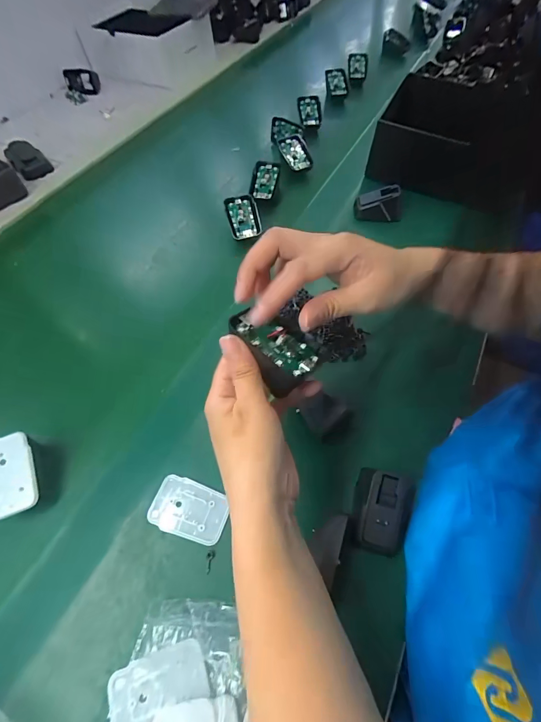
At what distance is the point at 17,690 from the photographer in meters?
0.270

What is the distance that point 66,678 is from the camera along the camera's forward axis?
27.3 cm

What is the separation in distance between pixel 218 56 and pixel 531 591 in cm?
107.2

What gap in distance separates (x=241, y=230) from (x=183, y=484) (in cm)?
34.3

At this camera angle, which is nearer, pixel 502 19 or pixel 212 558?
pixel 212 558

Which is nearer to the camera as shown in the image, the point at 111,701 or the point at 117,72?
the point at 111,701

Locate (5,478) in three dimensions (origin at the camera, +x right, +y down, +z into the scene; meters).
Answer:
(-0.237, 0.105, 0.320)

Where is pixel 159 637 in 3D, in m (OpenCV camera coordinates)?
(-0.085, 0.215, 0.276)

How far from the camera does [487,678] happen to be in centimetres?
15.2

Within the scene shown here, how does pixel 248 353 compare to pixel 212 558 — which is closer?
pixel 248 353

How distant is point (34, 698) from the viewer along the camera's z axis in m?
0.267

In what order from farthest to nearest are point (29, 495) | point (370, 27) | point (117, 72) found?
point (370, 27), point (117, 72), point (29, 495)

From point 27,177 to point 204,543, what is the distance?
2.119 feet

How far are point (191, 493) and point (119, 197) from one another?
0.643 metres

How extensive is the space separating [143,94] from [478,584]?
1090 mm

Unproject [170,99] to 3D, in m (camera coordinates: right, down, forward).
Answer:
(-0.242, -0.638, 0.819)

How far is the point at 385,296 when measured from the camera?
234 mm

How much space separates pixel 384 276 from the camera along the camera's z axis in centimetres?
23.1

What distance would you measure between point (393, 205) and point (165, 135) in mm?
537

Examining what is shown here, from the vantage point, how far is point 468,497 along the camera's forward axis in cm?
20.8

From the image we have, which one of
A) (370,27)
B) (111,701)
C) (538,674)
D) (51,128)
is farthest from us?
(370,27)

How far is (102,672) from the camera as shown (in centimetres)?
27.3

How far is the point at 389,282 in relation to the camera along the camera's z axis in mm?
232
